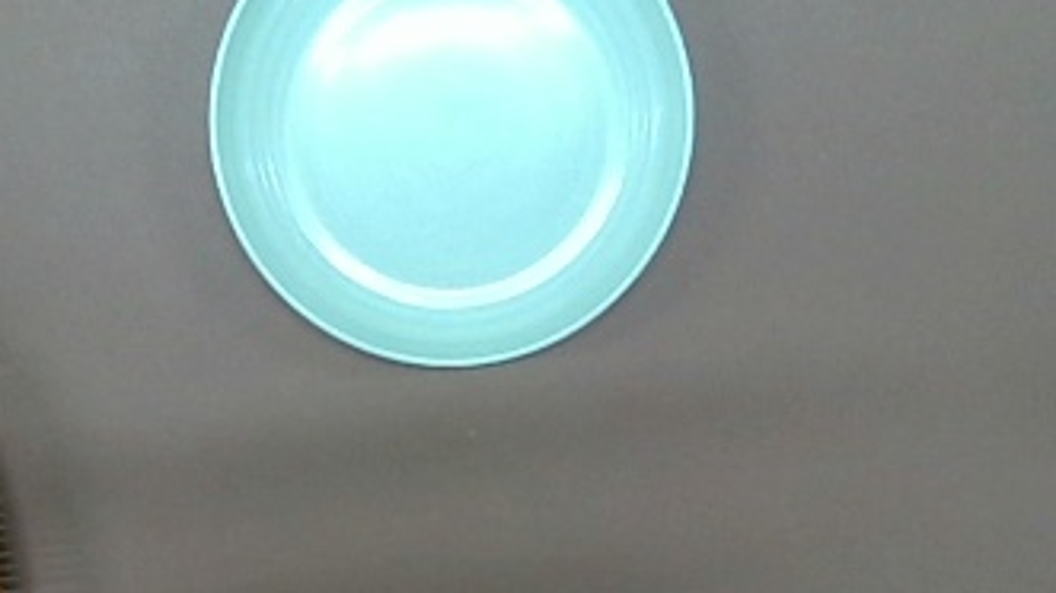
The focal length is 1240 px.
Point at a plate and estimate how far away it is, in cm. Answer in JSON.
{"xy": [448, 116], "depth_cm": 52.2}
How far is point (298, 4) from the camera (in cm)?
50.5
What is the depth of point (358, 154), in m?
0.524
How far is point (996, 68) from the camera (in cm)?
52.4
